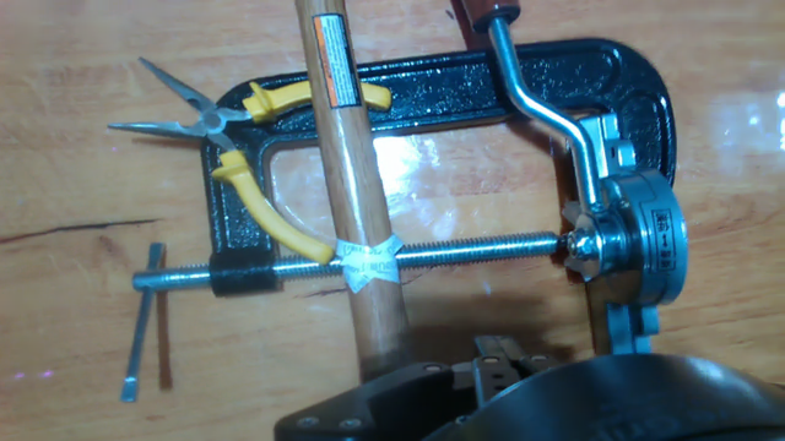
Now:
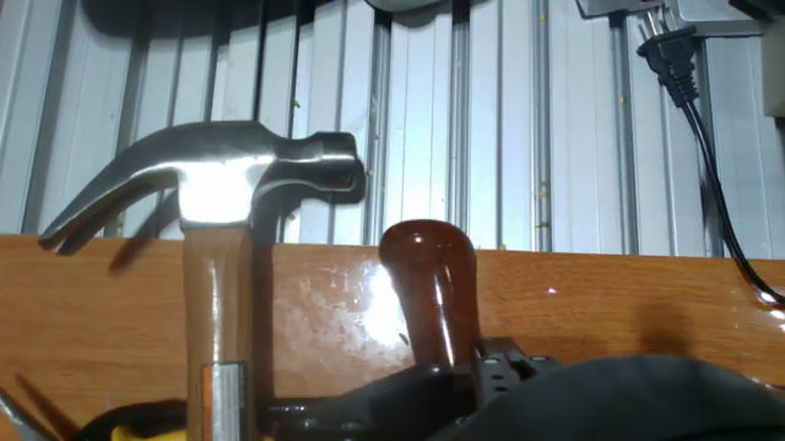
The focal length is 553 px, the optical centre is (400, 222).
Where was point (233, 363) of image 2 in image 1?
[334, 14]
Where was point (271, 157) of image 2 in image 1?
out of view
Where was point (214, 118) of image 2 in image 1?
out of view
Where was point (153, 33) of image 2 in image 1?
out of view
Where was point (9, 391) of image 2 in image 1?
[152, 86]
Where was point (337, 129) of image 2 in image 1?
out of view
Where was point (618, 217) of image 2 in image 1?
out of view
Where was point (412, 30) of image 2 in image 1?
out of view
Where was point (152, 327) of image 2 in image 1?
[254, 26]
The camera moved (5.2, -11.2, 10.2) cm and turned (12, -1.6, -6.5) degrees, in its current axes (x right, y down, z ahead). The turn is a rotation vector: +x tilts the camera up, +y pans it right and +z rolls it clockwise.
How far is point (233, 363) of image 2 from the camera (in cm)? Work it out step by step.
In image 1: (334, 14)
Lens distortion: small
Corrected for the turn = (334, 14) rotated by (-12, 1.6, 6.5) degrees = (369, 134)
Parallax in y = 134 - 363 = -229 px
Pixels from centre = 134 - 222 = -88 px
Depth = (focal length * move down - pixels from centre * move ahead) / parallax = (553 * (-11.2) - (-88) * 10.2) / (-229) = (-6193.6 - (-897.6)) / (-229) = -5296 / (-229) = 23.1 cm
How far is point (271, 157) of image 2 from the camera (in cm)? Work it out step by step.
In image 1: out of view, so can't triangulate
Depth by eye ≈ 24.4 cm
